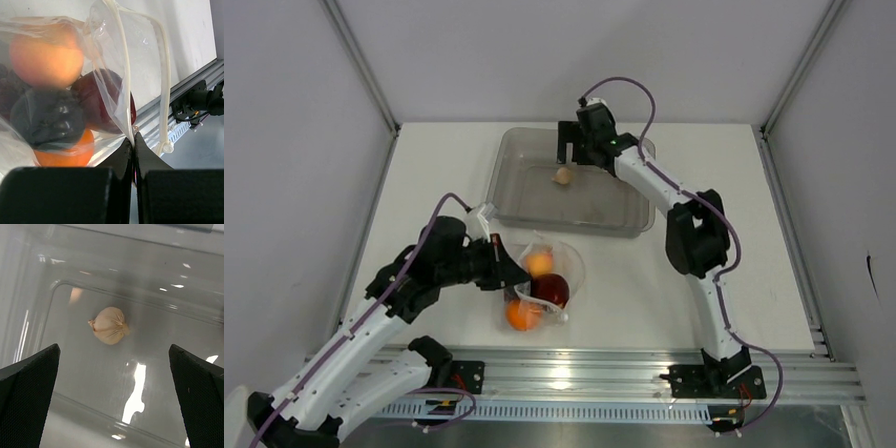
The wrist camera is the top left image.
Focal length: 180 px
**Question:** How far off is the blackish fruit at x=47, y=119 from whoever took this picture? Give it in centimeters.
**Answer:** 16.6 cm.

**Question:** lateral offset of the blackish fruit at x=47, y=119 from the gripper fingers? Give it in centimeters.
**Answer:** 7.8 cm left.

